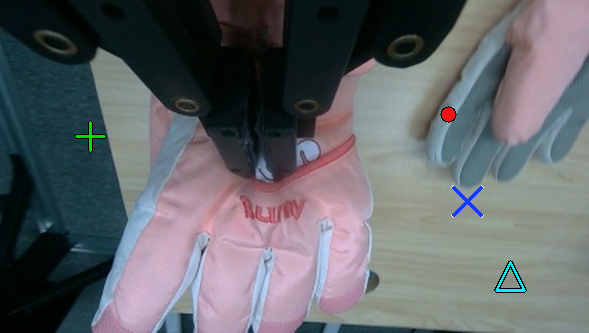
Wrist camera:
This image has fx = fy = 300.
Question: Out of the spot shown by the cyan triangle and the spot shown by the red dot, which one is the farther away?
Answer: spot shown by the cyan triangle

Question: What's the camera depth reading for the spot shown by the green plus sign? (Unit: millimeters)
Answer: 915

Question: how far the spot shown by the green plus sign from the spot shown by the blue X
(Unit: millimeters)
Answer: 1017

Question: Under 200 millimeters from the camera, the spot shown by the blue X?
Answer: No.

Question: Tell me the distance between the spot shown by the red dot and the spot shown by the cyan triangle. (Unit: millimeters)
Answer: 250

